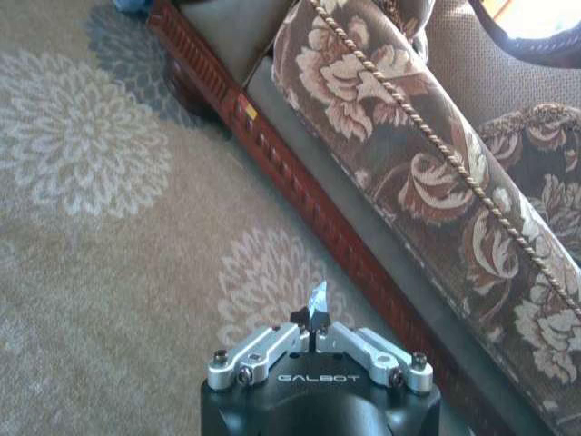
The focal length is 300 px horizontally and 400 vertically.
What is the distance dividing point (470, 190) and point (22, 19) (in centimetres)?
94.7

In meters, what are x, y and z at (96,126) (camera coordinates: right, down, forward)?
(-0.410, -0.147, 0.607)

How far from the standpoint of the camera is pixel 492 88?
125.3 cm

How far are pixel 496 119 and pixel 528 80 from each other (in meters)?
0.301

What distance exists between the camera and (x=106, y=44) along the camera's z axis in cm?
73.2

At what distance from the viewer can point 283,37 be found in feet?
1.973

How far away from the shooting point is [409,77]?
58.3 centimetres

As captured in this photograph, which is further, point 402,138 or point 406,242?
point 406,242

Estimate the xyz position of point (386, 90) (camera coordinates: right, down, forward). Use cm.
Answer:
(17.6, -19.2, 57.6)

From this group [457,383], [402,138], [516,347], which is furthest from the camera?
[457,383]

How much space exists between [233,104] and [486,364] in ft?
2.738

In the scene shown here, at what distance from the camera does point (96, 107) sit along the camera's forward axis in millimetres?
627

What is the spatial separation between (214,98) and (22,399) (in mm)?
569

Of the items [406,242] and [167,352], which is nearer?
[167,352]

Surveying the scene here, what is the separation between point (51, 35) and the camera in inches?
24.99

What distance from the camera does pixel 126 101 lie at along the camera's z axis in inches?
27.17

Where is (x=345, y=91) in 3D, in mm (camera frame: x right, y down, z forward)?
(99, -194, 588)

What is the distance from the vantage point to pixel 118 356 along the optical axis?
446 millimetres

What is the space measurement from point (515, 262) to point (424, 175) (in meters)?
0.232

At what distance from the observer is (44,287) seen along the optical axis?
1.398 ft

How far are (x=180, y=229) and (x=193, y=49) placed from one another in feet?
1.115

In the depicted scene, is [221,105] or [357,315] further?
[357,315]

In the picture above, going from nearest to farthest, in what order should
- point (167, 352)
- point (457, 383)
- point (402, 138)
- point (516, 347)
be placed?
point (167, 352) < point (402, 138) < point (516, 347) < point (457, 383)
